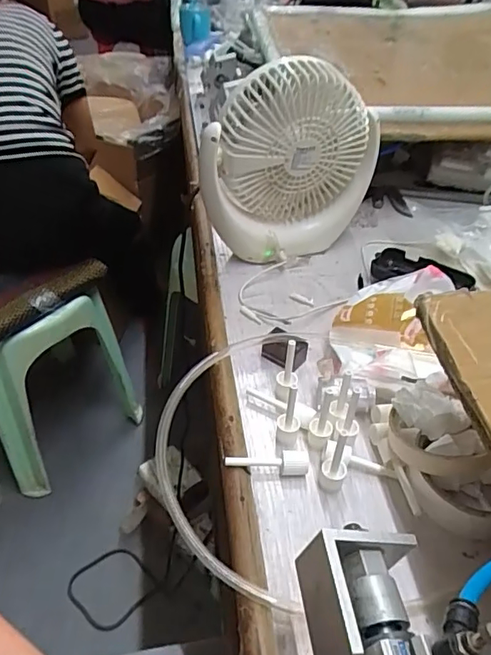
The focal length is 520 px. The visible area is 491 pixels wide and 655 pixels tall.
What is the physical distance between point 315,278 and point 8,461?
2.881ft

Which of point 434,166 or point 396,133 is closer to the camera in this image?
point 396,133

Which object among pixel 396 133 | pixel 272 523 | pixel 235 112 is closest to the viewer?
pixel 272 523

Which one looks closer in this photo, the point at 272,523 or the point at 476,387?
the point at 476,387

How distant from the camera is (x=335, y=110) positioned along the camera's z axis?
0.560m

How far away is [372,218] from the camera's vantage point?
724 mm

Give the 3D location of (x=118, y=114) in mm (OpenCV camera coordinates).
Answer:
(-407, -684, 1684)

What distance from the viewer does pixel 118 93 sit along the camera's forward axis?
1850 millimetres

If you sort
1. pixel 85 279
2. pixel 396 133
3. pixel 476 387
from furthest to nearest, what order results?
pixel 85 279
pixel 396 133
pixel 476 387

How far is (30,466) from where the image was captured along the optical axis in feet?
3.775

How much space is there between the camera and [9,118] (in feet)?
3.107

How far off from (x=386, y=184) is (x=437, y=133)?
0.133 metres

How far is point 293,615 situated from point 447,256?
457 mm

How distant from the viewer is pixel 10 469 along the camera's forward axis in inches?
46.11

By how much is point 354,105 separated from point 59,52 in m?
0.816

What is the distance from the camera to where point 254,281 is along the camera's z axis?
603 millimetres

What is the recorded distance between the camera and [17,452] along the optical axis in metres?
1.129

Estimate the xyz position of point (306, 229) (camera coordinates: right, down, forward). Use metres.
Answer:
(0.074, -0.119, 0.634)

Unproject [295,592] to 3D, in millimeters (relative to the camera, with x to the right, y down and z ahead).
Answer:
(33, 174, 344)

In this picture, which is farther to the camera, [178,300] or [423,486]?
[178,300]

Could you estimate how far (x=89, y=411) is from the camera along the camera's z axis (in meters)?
1.350

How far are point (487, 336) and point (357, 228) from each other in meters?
0.384

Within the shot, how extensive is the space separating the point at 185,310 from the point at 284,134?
70.9cm
